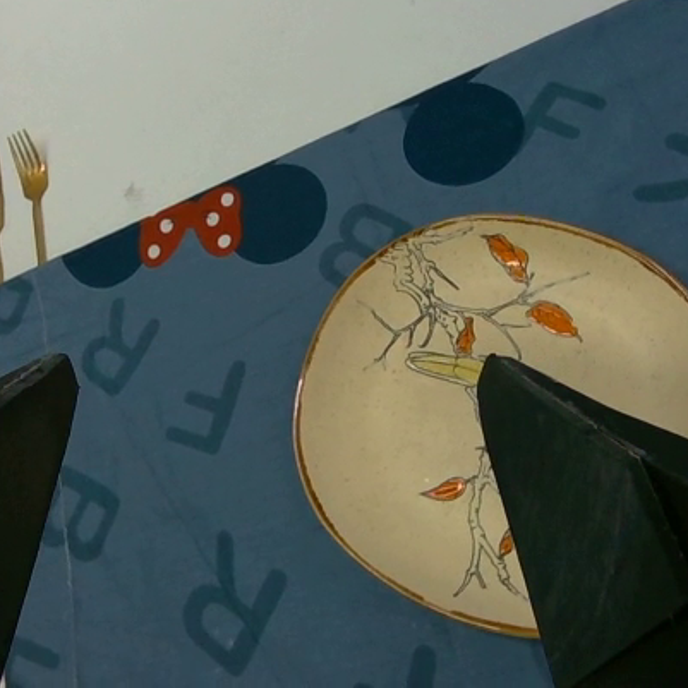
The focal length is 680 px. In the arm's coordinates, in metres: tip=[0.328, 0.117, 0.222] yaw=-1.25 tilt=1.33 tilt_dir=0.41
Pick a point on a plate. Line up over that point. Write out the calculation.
Plate: at (416, 440)
Going straight down, the gripper lands at: (439, 498)
Gap right in the picture ≈ -0.008 m
Gap up in the picture ≈ 0.029 m
Picture right, in the arm's axes = (cos(yaw), sin(yaw)) = (cos(-1.25), sin(-1.25)) = (0.315, -0.949)
Picture up, in the arm's axes = (-sin(yaw), cos(yaw)) = (0.949, 0.315)
Move = gap right * picture right + gap up * picture up = -0.008 * (0.315, -0.949) + 0.029 * (0.949, 0.315) = (0.025, 0.017) m
Target = tip + move = (0.328, 0.117) + (0.025, 0.017) = (0.353, 0.134) m
Length of the move = sqrt(0.025^2 + 0.017^2) = 0.030 m
Already lined up (within 0.02 m)? 0.030 >= 0.02, so no
